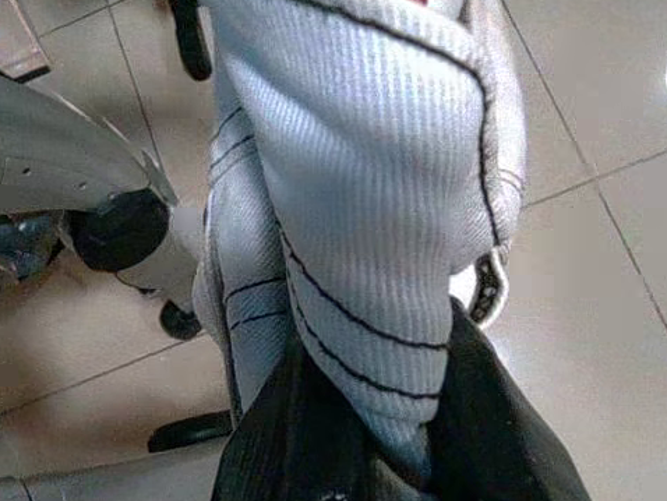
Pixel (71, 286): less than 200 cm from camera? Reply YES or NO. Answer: YES
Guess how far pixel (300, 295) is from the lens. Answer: 6.7 cm
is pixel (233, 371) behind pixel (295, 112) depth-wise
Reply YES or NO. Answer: YES
